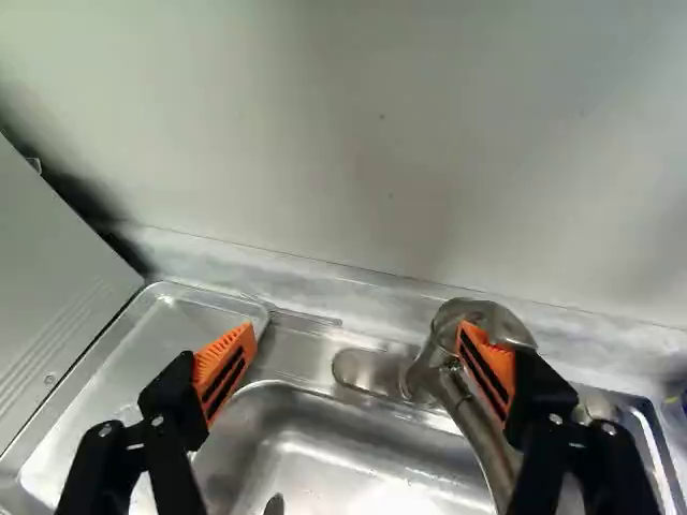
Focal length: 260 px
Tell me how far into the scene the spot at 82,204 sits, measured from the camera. About 41.7 cm from the camera.
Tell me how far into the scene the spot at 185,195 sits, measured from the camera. About 33.7 cm from the camera.
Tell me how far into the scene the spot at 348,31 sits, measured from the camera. About 16.8 cm from the camera.
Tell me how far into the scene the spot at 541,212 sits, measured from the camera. About 23.4 cm from the camera.
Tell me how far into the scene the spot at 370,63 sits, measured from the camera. About 18.0 cm from the camera.
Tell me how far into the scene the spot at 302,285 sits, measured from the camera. About 39.2 cm from the camera.
